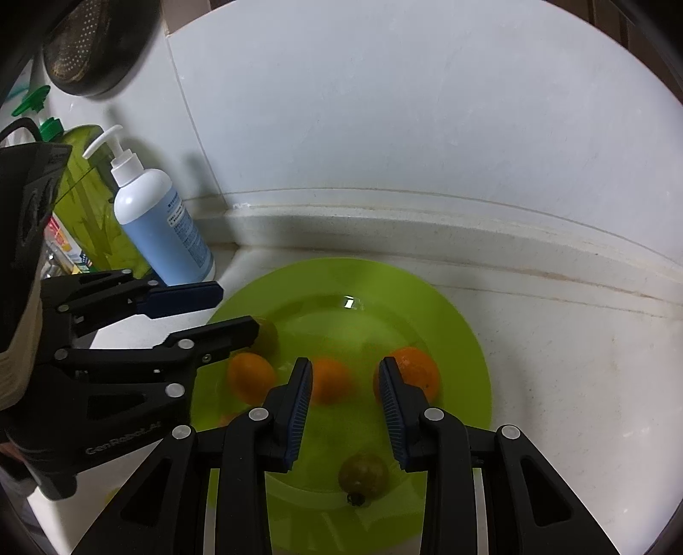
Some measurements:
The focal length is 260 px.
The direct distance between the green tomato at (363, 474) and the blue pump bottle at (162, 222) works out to 22.8 cm.
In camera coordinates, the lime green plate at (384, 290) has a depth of 20.3 cm.
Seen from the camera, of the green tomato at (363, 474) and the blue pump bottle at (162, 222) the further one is the blue pump bottle.
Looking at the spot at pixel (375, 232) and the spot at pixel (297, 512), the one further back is the spot at pixel (375, 232).
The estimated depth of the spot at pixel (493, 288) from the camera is 21.1 cm.
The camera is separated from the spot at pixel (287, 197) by 23.2 cm.
